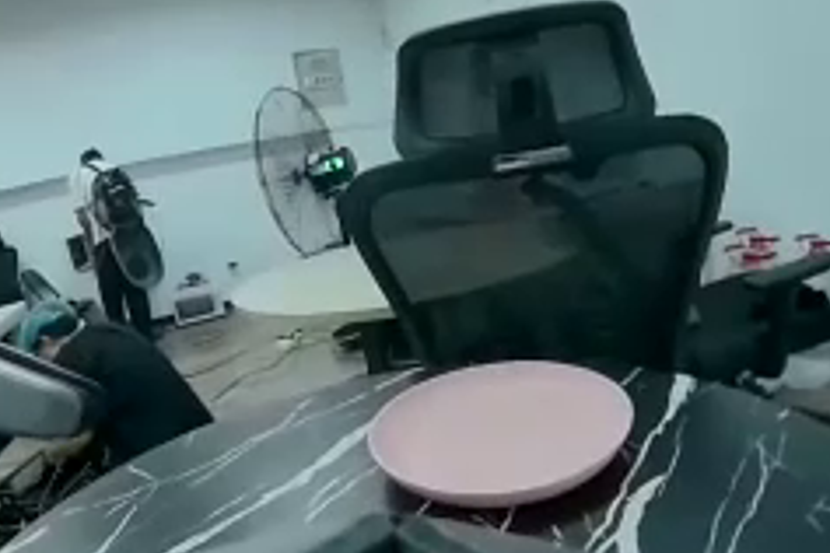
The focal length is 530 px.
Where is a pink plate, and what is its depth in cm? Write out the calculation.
Pixel: (495, 435)
Edge pixels: (373, 451), (630, 419)
Size in the image = √((630 - 373)² + (451 - 419)²) = 259 px
True size ≈ 23.7 cm
Depth = focal length · true size / size in the image = 530 · 23.7 / 259 = 48.5 cm
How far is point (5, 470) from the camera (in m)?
2.093
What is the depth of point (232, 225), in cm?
465.3
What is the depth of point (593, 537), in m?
0.347
